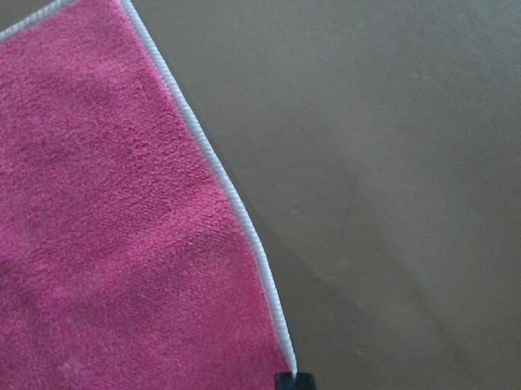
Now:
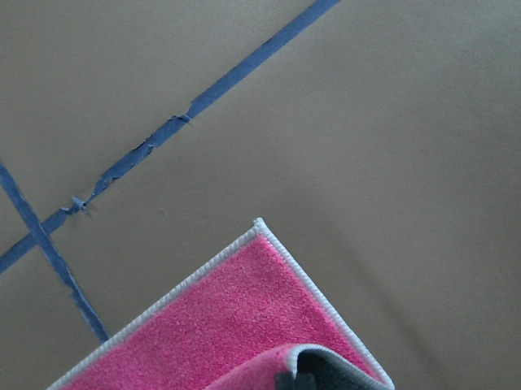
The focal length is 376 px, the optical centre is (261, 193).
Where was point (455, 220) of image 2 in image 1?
[376, 19]
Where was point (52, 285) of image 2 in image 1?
out of view
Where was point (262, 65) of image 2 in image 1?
out of view
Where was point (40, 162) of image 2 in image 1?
out of view
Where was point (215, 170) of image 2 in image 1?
out of view
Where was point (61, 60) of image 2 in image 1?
out of view
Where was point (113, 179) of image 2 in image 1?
out of view
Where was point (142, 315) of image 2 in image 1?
out of view
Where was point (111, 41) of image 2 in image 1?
out of view
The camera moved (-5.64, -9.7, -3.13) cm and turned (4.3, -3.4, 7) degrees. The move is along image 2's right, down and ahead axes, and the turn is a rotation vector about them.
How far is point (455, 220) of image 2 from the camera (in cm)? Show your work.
In image 1: (376, 19)
Lens distortion: small
With the camera's turn undone = (376, 19) rotated by (-4.3, 3.4, -7) degrees = (376, 36)
Parallax in y = 36 - 220 = -184 px
Pixels from centre = 36 - 193 = -157 px
Depth = (focal length * move down - pixels from centre * move ahead) / parallax = (376 * (-9.7) - (-157) * (-3.13)) / (-184) = (-3647.2 - 491.41) / (-184) = -4138.61 / (-184) = 22.5 cm
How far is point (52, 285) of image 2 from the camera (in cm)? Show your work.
In image 1: out of view, so can't triangulate
Depth ≈ 25.8 cm
